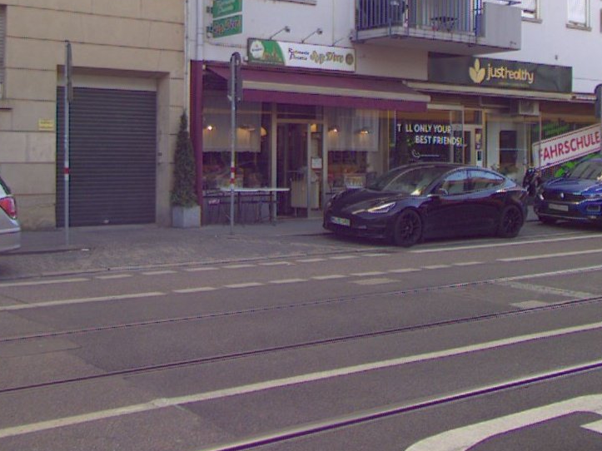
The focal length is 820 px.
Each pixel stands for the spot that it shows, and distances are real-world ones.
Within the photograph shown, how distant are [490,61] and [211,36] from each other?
8.90 metres

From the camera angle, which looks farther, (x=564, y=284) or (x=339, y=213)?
(x=339, y=213)

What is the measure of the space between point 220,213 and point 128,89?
333 cm

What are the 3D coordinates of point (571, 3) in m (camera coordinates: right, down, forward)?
(7.91, -6.31, 24.51)

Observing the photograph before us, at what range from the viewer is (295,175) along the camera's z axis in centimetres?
1979

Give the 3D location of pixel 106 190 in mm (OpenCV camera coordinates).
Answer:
(-3821, -642, 15779)

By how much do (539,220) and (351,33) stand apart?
5747mm

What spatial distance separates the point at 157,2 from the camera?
15745mm

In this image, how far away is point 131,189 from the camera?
16.2m

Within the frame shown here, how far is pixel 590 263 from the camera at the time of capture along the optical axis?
11300mm

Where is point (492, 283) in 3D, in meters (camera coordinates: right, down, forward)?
(2.11, 0.60, 9.55)

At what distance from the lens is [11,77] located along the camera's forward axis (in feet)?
46.0

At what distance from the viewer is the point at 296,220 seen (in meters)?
16.8

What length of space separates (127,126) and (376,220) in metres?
5.22

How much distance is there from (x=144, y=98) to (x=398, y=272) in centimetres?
778

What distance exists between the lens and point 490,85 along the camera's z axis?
73.3 feet

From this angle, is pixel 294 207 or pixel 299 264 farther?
pixel 294 207

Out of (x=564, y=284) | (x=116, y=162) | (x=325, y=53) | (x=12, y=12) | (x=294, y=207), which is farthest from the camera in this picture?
(x=294, y=207)

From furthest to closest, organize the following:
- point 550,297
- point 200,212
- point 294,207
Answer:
point 294,207, point 200,212, point 550,297

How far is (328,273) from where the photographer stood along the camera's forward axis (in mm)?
10152

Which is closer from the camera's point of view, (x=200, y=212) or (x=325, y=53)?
(x=200, y=212)

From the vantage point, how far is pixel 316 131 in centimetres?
1921

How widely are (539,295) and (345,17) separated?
11.4m
